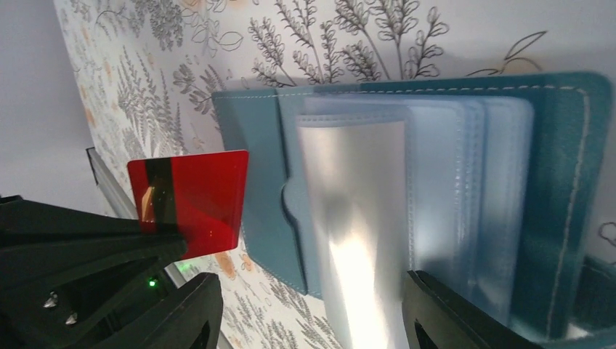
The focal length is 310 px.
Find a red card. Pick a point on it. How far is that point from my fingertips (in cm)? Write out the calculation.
Where the fingertips would meet: pixel (315, 288), depth ≈ 9.5 cm
Red card: pixel (189, 187), depth ≈ 15.6 cm
Forward = object depth − fingertip depth = 15.6 − 9.5 = 6.1 cm
Right of the fingertips ≈ -6.2 cm
Down from the fingertips ≈ -2.9 cm
Total distance = √(forward² + right² + down²) = √(6.1² + (-6.2)² + (-2.9)²) = 9.2 cm
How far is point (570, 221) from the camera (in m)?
0.072
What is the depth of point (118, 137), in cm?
37.0
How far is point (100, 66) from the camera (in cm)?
32.8
